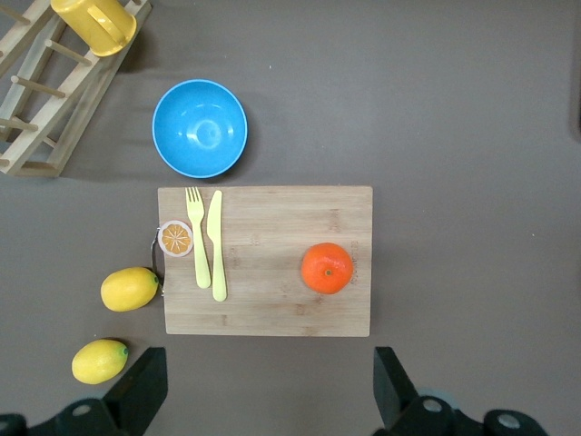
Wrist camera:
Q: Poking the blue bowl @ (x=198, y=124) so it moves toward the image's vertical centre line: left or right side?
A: Left
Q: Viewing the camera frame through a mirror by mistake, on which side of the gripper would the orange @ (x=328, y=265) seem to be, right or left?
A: Left
